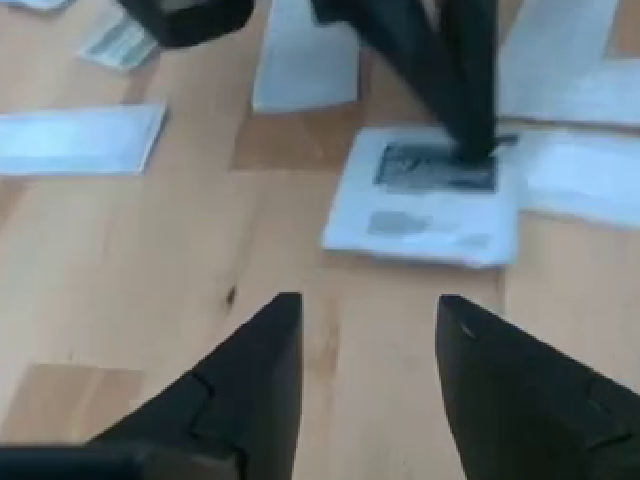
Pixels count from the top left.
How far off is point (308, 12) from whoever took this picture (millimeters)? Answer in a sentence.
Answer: I'd say 259mm.
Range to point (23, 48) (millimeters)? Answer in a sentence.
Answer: The camera is 277mm from point (23, 48).
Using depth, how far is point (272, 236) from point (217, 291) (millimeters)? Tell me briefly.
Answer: Somewhere around 24mm.
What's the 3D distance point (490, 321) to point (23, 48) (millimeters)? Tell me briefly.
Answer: Best guess: 264mm.
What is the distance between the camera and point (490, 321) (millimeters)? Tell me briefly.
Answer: Roughly 94mm from the viewpoint.
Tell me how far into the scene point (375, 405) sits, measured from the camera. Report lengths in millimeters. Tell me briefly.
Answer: Approximately 155mm.
